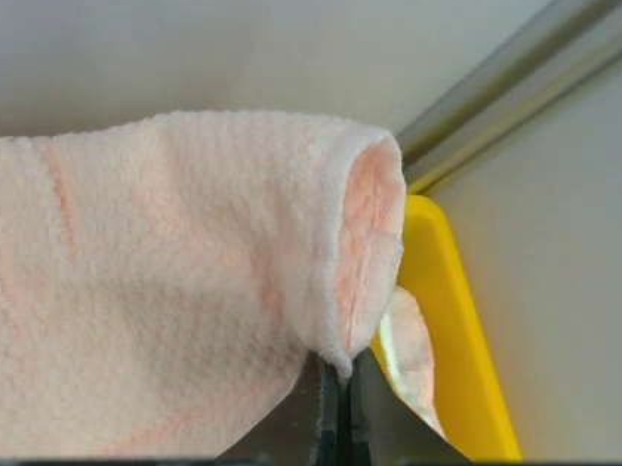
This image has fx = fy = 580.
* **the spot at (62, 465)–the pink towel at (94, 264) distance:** 13.1cm.
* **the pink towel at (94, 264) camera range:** 15.8cm.
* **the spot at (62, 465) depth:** 3.4cm.
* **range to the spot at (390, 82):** 25.3cm.
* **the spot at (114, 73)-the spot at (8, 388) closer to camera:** The spot at (8, 388).
